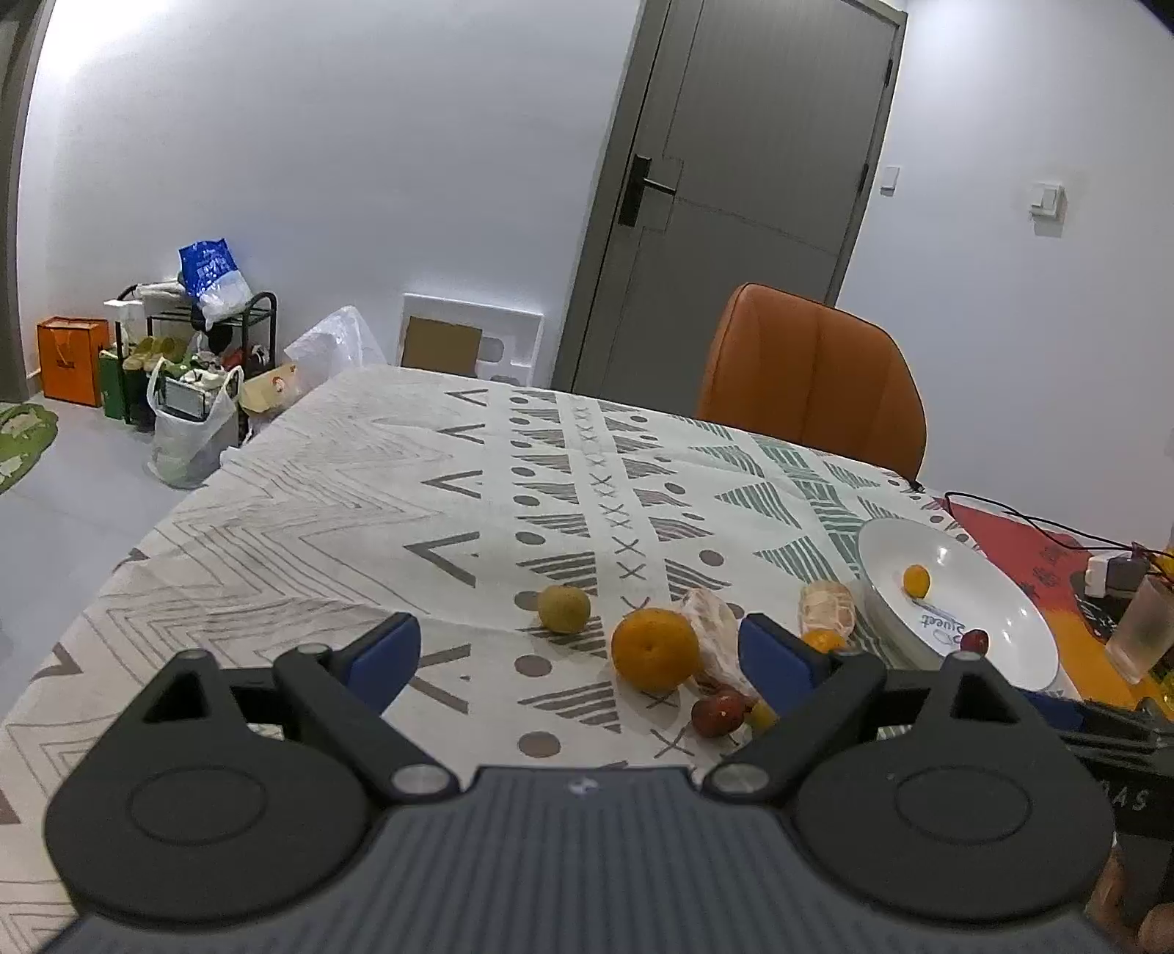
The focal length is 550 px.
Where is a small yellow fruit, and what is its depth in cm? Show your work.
Location: (564, 607)
Edges: (537, 610), (590, 610)
Size in pixels = 590 - 537 = 53 px
Real size ≈ 2.7 cm
Depth = focal length · real size / size in pixels = 550 · 2.7 / 53 = 28.0 cm
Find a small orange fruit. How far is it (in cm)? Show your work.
Location: (654, 643)
Edges: (611, 650), (698, 650)
Size in pixels = 698 - 611 = 87 px
Real size ≈ 4.3 cm
Depth = focal length · real size / size in pixels = 550 · 4.3 / 87 = 27.2 cm
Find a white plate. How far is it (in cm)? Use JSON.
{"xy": [972, 594], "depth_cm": 38.5}
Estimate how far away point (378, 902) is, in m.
0.038
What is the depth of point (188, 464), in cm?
135.2
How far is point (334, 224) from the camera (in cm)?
148.0
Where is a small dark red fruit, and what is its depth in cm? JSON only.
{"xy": [976, 637], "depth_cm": 31.1}
